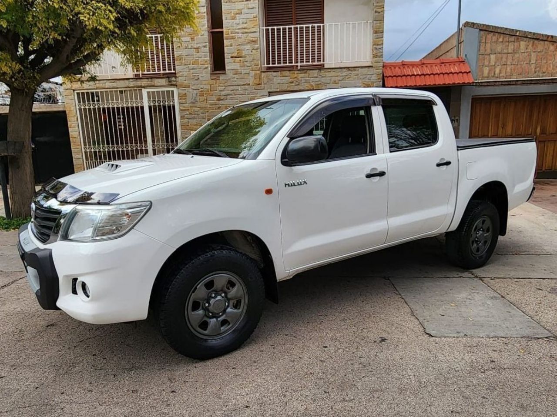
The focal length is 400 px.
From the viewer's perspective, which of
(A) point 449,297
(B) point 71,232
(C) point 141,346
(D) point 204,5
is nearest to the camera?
(B) point 71,232

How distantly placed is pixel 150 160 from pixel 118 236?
4.22 feet

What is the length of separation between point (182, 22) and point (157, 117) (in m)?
5.02

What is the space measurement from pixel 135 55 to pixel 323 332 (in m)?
5.94

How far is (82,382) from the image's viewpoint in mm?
2691

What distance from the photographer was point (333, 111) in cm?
347

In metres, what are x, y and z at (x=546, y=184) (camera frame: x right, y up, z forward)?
(7.23, 0.65, 10.76)

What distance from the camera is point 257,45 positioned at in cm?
1043

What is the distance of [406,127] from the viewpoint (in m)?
3.97

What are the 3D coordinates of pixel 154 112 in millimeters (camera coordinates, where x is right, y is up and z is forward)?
(-3512, 2719, 11273)

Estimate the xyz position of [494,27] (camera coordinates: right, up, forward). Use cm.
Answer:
(551, 462, 1017)

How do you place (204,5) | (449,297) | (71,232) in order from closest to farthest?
(71,232)
(449,297)
(204,5)

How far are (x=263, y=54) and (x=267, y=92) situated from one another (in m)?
1.07

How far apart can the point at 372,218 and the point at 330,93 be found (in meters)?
1.18

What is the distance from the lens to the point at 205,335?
9.43 feet

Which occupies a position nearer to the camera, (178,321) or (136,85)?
(178,321)

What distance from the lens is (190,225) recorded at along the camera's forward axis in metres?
2.65

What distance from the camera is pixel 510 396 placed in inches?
98.0

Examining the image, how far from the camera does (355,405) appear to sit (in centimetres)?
244

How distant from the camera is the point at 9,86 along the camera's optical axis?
655 centimetres

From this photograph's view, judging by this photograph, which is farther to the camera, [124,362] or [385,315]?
[385,315]

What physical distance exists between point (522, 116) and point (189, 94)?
29.8 feet

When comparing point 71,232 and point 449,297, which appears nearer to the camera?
point 71,232
